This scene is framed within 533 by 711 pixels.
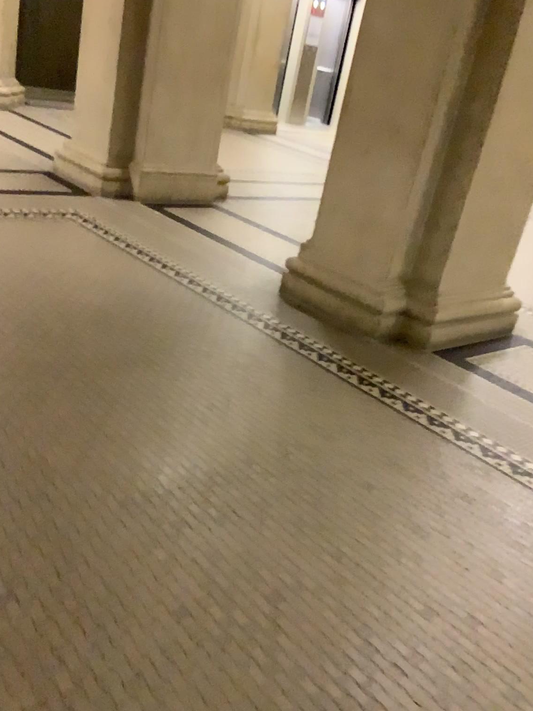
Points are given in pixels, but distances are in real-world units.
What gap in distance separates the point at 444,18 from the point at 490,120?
48 centimetres

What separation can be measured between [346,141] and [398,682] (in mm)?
2772

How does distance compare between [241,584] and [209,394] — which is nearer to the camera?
[241,584]

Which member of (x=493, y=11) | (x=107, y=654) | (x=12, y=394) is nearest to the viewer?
(x=107, y=654)

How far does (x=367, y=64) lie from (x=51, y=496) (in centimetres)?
262

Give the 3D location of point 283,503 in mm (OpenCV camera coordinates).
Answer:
(50, 445, 2239)

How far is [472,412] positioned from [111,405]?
1524 mm

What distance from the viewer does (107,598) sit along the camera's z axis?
1.72m

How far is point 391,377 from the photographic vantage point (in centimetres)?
332

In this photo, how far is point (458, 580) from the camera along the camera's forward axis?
6.73 ft

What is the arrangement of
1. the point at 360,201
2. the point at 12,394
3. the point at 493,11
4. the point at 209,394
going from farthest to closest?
the point at 360,201, the point at 493,11, the point at 209,394, the point at 12,394

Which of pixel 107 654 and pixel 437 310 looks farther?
pixel 437 310

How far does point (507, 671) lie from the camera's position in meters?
1.77

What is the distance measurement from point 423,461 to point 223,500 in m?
0.83

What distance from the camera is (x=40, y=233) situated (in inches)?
169

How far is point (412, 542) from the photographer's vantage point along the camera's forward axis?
7.15 feet

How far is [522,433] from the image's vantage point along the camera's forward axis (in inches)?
120

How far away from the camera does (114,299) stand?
139 inches

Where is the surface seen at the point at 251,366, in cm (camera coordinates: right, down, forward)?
(-6, 5, 314)

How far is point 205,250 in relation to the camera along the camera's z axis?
467 centimetres

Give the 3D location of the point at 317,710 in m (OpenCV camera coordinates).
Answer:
(0.11, 0.74, 1.54)

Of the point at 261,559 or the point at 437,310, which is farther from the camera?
the point at 437,310

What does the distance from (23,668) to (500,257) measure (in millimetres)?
3246
